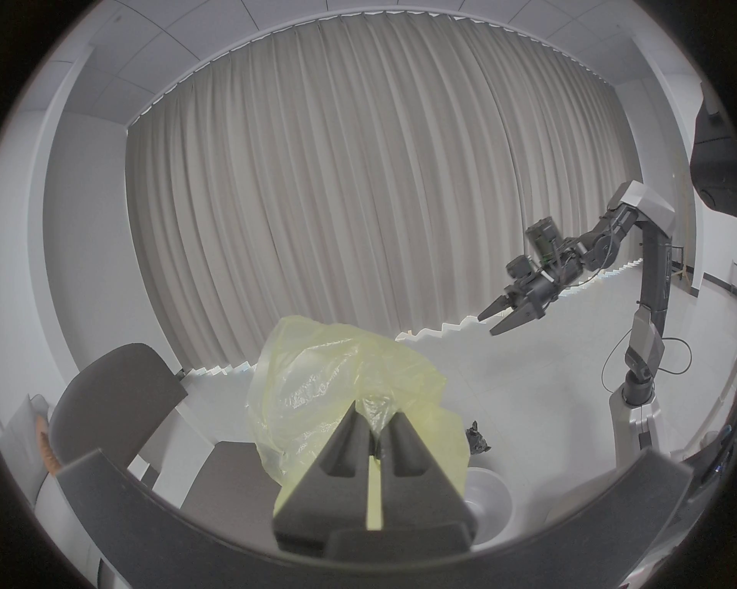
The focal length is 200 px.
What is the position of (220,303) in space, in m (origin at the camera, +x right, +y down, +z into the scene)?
(-1.233, 0.058, 1.416)

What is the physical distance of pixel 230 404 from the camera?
1155 mm

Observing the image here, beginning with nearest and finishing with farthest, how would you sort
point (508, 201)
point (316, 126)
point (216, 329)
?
point (316, 126) → point (508, 201) → point (216, 329)

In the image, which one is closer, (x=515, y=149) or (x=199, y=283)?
(x=515, y=149)

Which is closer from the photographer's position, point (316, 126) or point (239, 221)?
point (316, 126)

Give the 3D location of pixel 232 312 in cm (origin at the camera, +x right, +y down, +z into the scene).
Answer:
(-111.2, 13.2, 141.8)

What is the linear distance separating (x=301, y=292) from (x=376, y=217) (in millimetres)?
746

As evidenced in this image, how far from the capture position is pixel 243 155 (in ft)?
3.599

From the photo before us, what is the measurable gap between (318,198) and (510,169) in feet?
4.708

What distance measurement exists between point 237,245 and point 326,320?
2.902ft

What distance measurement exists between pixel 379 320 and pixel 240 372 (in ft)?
4.466

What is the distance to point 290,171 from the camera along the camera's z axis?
1149 millimetres

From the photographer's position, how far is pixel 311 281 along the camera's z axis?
1.405 metres

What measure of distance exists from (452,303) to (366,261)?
73.4cm

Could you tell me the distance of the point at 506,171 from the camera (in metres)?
1.144

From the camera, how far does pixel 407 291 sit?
1424 millimetres

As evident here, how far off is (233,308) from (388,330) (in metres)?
1.255

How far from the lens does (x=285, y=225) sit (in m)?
1.261

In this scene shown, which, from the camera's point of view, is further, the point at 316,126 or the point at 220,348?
the point at 220,348

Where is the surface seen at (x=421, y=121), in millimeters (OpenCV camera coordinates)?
(354, -1176, 1050)

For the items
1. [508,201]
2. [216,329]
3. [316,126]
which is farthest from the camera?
[216,329]

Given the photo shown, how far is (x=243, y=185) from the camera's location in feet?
3.758
